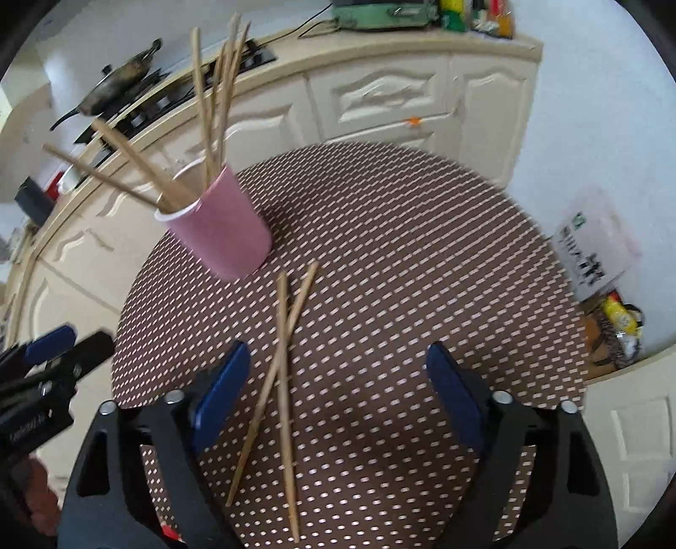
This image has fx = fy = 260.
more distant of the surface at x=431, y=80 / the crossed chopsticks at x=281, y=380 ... The surface at x=431, y=80
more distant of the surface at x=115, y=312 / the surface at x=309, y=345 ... The surface at x=115, y=312
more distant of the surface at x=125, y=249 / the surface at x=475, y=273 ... The surface at x=125, y=249
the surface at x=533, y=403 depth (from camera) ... 6.0 inches
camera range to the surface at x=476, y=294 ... 8.3 inches
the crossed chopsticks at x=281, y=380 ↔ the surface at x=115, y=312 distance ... 50.7 inches
